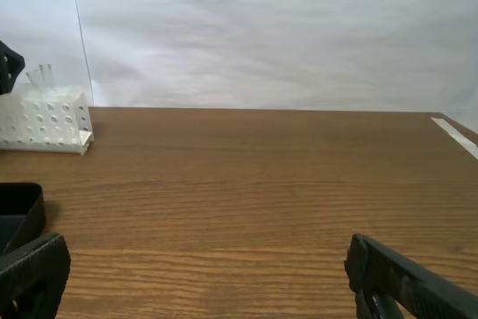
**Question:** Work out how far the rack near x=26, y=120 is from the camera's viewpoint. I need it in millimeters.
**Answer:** 435 mm

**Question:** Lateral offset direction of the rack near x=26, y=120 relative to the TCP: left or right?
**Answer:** left

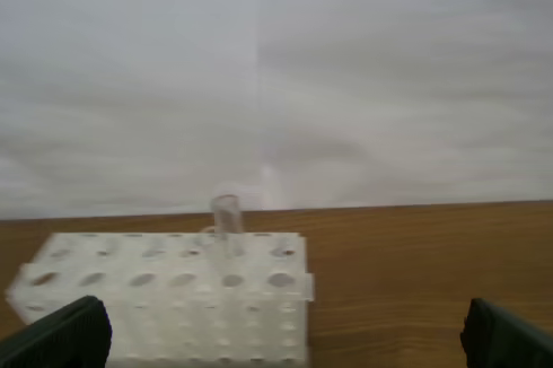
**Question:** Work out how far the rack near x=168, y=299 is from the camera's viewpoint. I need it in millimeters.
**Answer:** 234 mm

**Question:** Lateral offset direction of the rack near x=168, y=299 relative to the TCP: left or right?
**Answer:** left

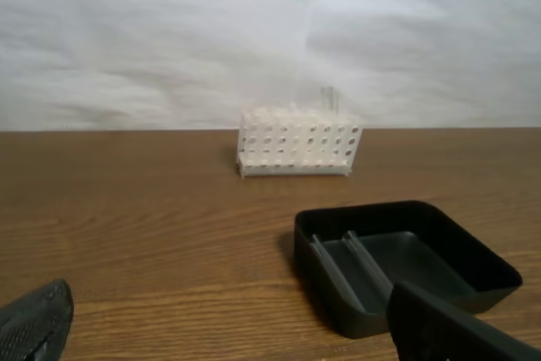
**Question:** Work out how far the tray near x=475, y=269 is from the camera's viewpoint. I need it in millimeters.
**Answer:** 331 mm

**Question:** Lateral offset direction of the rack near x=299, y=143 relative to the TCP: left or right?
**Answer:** right

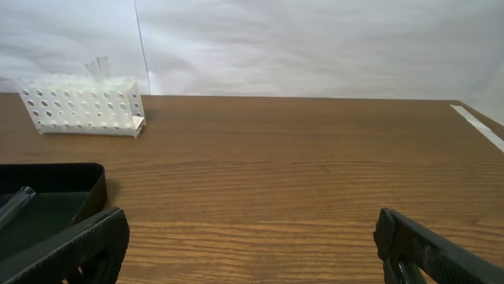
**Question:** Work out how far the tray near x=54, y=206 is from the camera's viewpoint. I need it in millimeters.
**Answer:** 321 mm

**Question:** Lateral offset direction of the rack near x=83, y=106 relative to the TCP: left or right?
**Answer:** left

